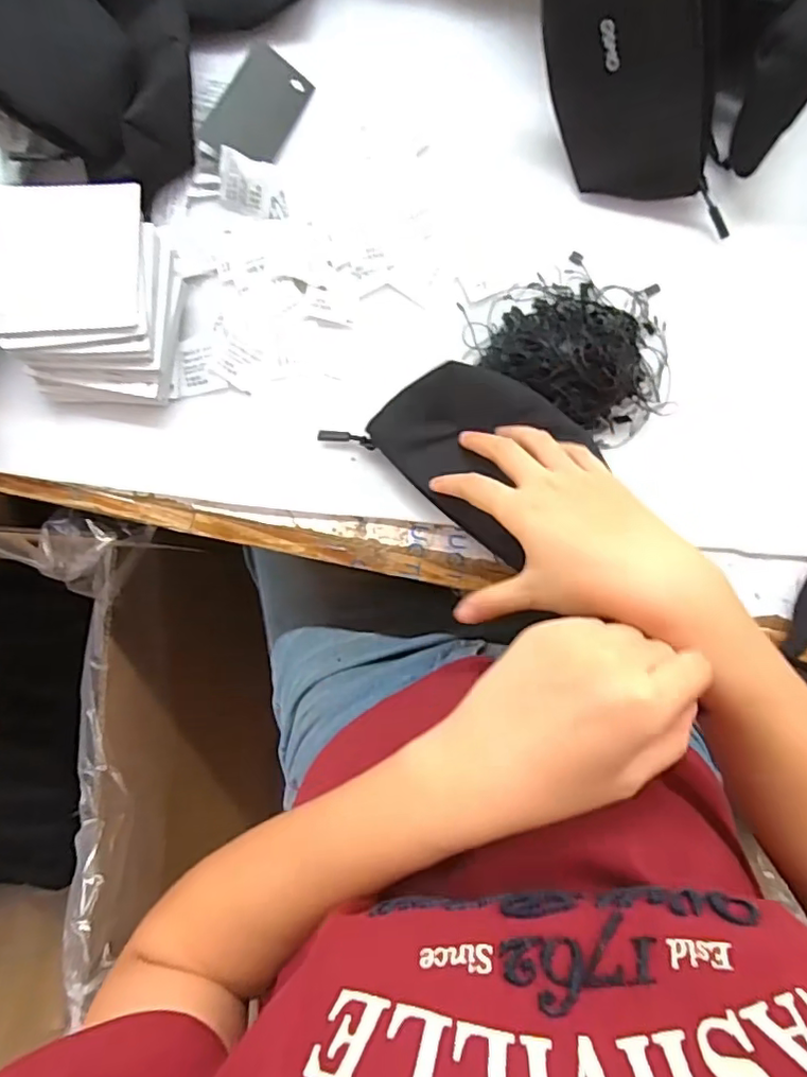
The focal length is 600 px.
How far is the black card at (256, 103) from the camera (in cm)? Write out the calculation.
Opposite edges: (276, 51), (207, 155)
Physical span: about 9.5 cm
Apparent span = sqrt((276 - 207)^2 + (155 - 51)^2) = 125 px
Distance = focal length * physical span / apparent span = 600 * 9.5 / 125 = 45.6 cm
